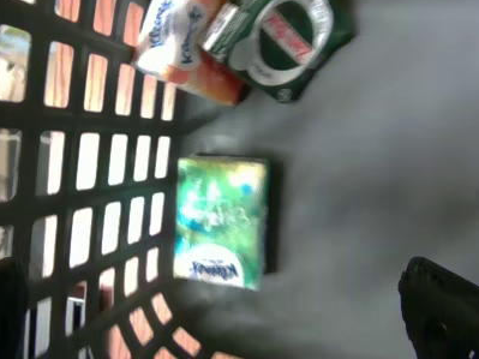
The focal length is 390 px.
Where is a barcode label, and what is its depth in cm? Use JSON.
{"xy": [228, 9], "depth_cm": 19.1}
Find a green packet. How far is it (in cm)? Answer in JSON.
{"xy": [282, 24], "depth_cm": 19.7}
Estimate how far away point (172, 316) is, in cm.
24.5
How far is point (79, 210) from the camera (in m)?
0.176
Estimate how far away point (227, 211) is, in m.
0.223
